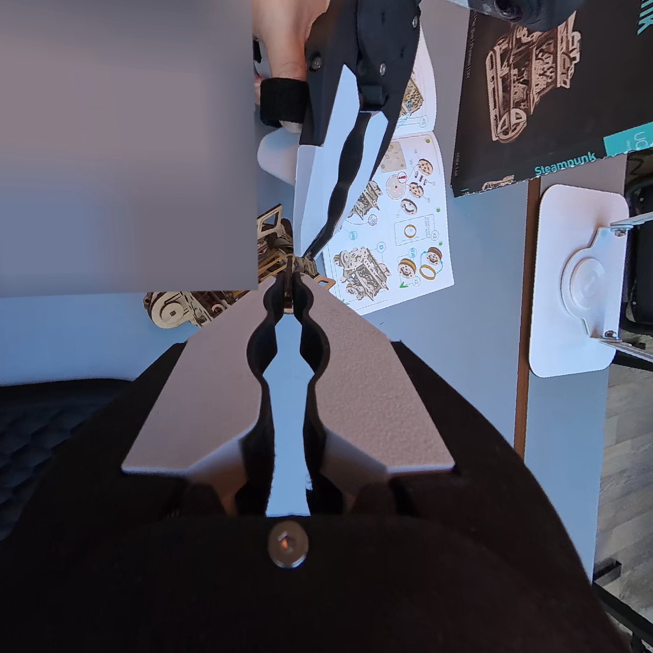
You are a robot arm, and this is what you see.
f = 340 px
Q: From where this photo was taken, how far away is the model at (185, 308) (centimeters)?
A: 20.7 centimeters.
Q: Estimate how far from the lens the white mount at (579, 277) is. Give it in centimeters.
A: 43.9 centimeters.
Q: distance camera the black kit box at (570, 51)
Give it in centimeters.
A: 24.9 centimeters.
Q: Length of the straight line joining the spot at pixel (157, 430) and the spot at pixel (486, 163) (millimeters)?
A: 342 millimeters.
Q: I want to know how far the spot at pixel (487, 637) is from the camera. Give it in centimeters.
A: 4.6 centimeters.
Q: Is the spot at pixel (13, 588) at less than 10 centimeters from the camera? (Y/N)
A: Y.
